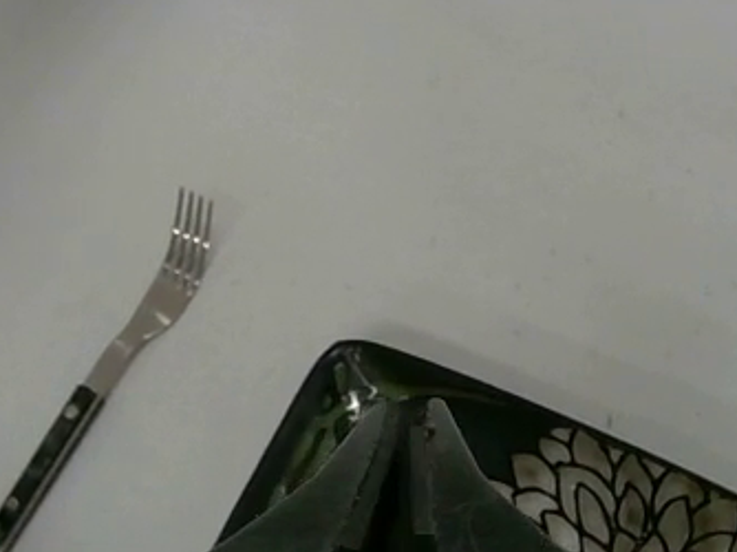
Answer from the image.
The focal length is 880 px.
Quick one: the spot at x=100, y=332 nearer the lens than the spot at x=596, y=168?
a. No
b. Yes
a

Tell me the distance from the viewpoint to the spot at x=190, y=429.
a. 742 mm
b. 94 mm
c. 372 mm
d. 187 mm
c

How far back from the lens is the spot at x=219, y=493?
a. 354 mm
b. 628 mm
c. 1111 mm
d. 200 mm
a

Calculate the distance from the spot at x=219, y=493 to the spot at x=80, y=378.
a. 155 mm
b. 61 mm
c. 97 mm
c

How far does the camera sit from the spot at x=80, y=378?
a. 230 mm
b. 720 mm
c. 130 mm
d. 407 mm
d

